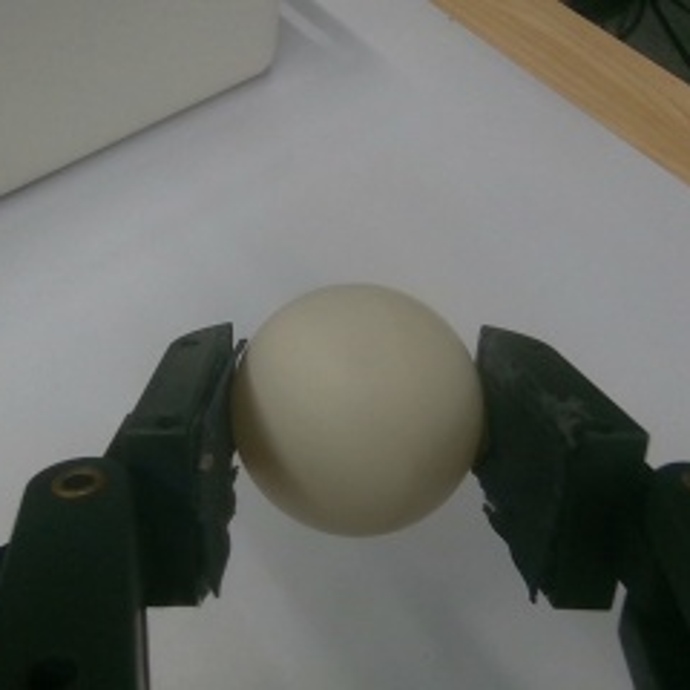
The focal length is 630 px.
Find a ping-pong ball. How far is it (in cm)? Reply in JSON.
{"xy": [355, 395], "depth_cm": 8.9}
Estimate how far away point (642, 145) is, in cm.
34.4
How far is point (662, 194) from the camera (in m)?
0.301
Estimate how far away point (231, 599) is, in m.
0.203
